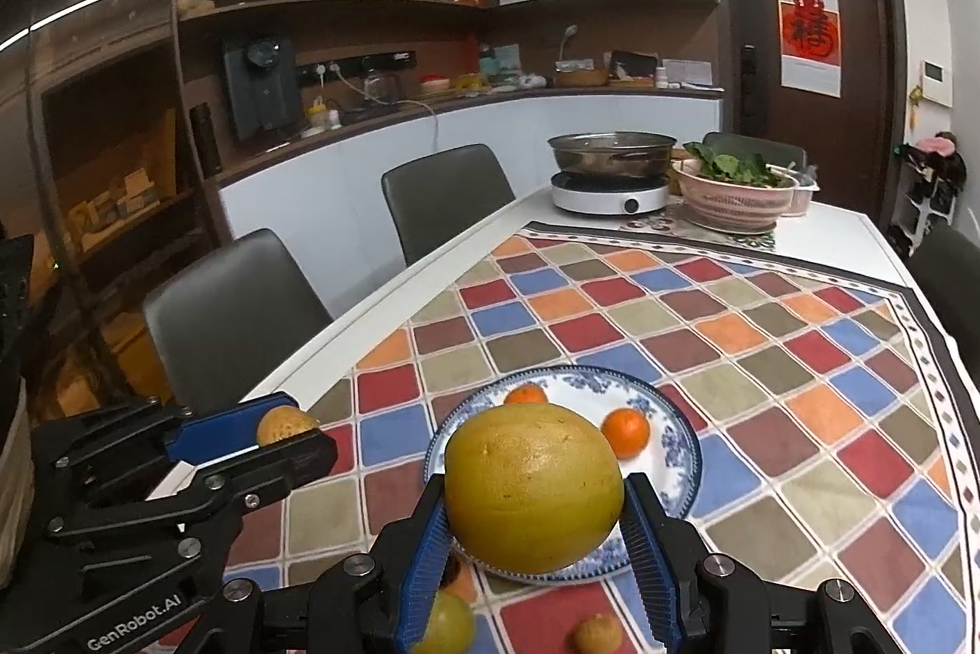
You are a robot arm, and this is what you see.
- Can you see whether the blue-and-white plate at <591, 393> or the large yellow-green fruit at <533, 477> is farther from the camera? Return JSON.
- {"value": "blue-and-white plate"}
- Looking at the picture, what's the actual width of the large yellow-green fruit at <533, 477>? (in centimetres) Return JSON.
- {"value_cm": 4.6}
